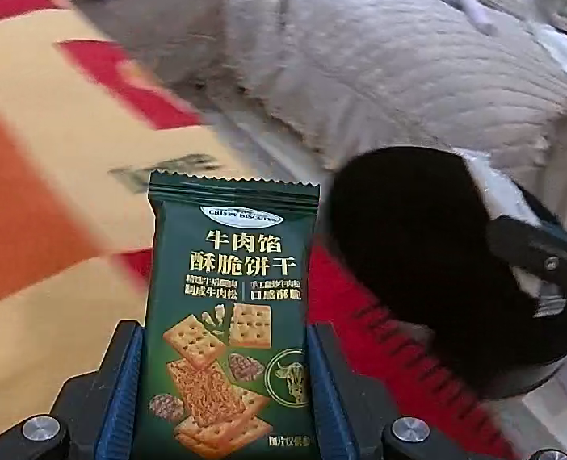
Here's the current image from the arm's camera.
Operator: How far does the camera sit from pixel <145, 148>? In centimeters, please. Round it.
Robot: Roughly 28 cm.
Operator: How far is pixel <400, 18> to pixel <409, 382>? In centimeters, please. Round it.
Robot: I'd say 81 cm.
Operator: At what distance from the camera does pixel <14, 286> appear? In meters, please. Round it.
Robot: It's about 0.20 m away.
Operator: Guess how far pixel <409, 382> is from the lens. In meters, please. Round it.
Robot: Around 0.20 m.
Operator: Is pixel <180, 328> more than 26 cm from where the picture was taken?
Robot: No
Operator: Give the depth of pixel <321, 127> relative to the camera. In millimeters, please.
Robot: It's roughly 1049 mm from the lens.
